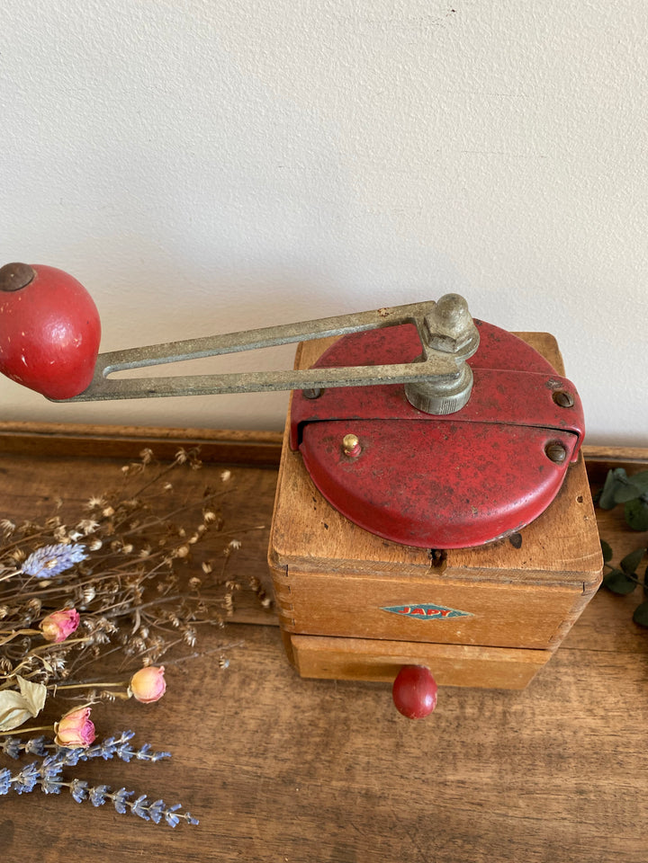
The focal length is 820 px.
[INFO] the japy label seen at column 427, row 611 range from camera (cm): 32
[INFO] sensor-to-red wooden handle knob seen at column 414, row 691 distance (cm): 33
[INFO] range the red wooden handle knob seen at column 414, row 691 to the red metal grinder lid seen at column 434, row 449 (cm): 11
[INFO] estimated width of the red metal grinder lid seen at column 434, row 449 (cm): 10
[INFO] the red wooden handle knob seen at column 414, row 691 width across (cm): 2
[INFO] direct distance the crank handle seen at column 419, row 377–the japy label seen at column 427, row 611 (cm): 10
[INFO] the crank handle seen at column 419, row 377 est. width (cm): 2
